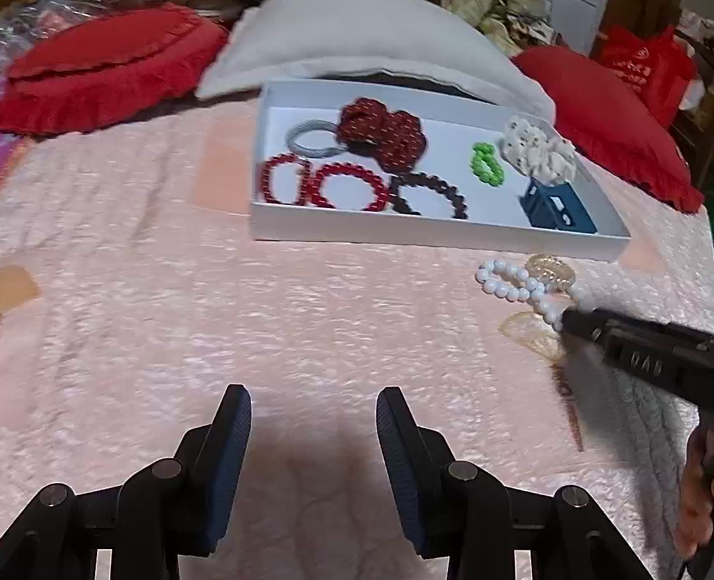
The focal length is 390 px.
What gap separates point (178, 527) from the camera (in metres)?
0.057

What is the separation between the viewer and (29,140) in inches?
12.17

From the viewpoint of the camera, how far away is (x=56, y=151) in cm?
29.8

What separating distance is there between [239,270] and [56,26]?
848mm

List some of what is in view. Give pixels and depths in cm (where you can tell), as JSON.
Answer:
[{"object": "small green bead ring", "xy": [487, 165]}, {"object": "grey band", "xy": [310, 141]}, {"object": "white tray", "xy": [418, 237], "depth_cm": 27.1}, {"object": "bed", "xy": [254, 304], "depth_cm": 22.6}, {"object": "cream scrunchie", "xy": [537, 149], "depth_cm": 36.5}, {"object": "blue clip", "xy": [559, 206], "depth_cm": 31.6}]

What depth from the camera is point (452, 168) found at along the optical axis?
351mm

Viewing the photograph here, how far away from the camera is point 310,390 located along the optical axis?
199mm

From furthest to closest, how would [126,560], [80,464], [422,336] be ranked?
1. [422,336]
2. [80,464]
3. [126,560]

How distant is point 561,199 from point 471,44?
0.735 ft

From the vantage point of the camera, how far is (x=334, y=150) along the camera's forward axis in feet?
1.079

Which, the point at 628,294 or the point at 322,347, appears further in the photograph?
the point at 628,294

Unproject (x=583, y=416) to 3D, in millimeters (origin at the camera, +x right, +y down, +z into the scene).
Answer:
(152, 80, 215)

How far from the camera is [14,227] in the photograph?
231mm

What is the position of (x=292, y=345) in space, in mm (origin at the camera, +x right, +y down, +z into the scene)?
(-36, 31, 214)

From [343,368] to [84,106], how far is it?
1.258 ft

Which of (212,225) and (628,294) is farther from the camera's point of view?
(628,294)

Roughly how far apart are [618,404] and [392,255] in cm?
19.9

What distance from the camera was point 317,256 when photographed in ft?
0.847
